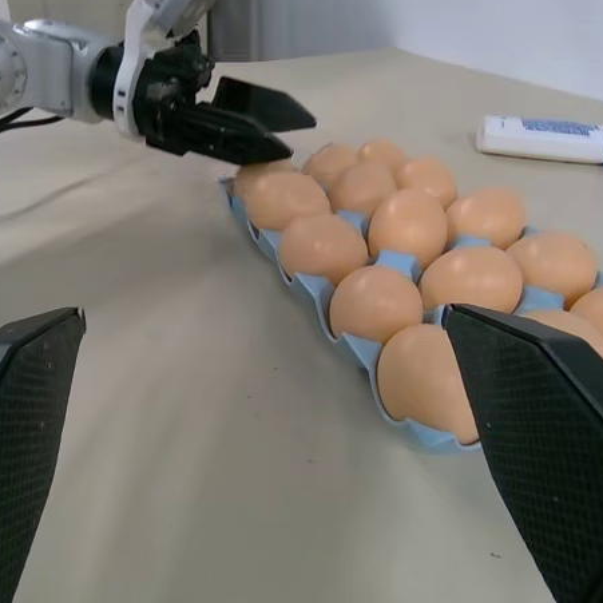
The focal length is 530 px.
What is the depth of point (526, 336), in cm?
7.8
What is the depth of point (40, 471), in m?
0.080
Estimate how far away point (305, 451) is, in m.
0.214
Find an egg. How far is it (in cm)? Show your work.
Position in the image: (421, 388)
Endpoints: (403, 330), (433, 428)
Size in the image = √((433 - 403)² + (428 - 330)²) = 102 px
Physical size ≈ 3.9 cm
Depth = focal length × physical size / size in the image = 530 × 3.9 / 102 = 20.3 cm
